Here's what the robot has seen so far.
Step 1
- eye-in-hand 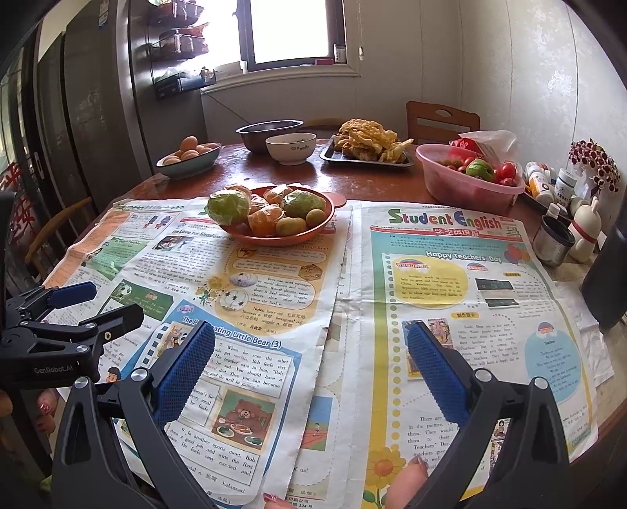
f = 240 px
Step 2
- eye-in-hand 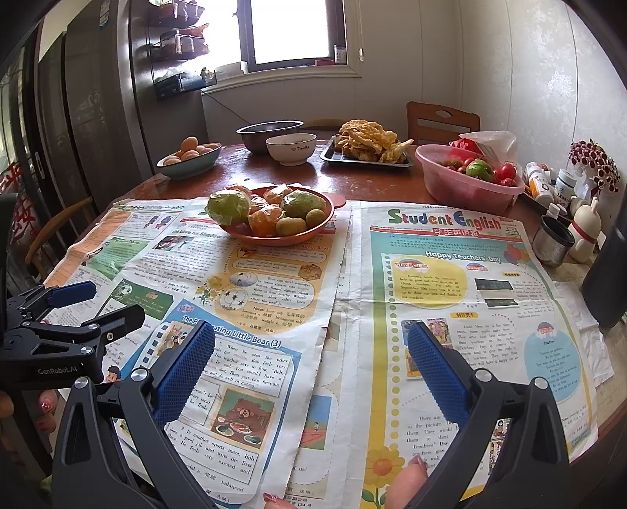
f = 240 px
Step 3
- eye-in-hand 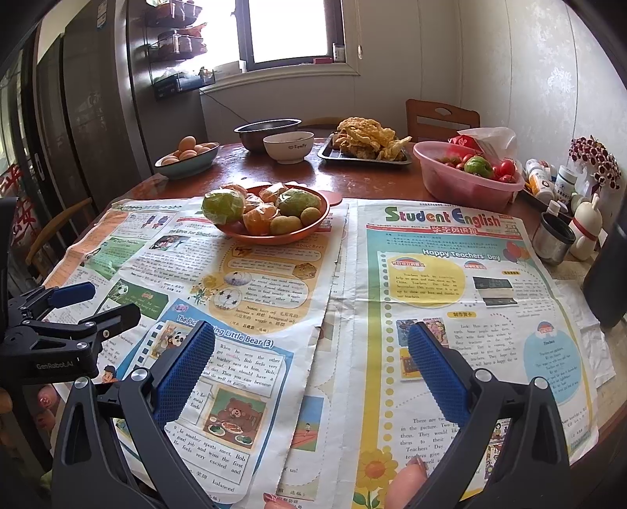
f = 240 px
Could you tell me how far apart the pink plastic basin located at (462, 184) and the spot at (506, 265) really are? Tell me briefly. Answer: Close to 0.130 m.
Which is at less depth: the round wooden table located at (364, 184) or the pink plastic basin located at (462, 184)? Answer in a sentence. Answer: The nearer one is the pink plastic basin.
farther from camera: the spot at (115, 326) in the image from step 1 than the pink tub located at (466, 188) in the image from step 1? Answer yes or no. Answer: No
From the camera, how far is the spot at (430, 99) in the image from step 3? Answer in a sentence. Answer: I'd say 1.027 m.
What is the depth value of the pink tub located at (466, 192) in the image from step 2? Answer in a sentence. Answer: The camera is 0.287 m from the pink tub located at (466, 192) in the image from step 2.
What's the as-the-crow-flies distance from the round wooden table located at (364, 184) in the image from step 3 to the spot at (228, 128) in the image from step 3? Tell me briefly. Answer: Somewhere around 1.186 m.
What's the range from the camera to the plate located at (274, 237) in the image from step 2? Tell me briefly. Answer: 0.266 m.
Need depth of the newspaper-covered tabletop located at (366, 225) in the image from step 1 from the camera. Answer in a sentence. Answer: I'd say 0.300 m.
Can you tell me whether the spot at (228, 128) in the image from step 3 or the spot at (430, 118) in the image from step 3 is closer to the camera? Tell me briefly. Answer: Closer: the spot at (430, 118) in the image from step 3
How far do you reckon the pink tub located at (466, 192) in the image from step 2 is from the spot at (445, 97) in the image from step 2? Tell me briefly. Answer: 1.237 m or so.
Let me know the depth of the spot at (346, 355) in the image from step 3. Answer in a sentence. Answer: That's 0.169 m.
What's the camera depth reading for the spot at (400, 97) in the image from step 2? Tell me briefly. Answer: Looks like 1.054 m.
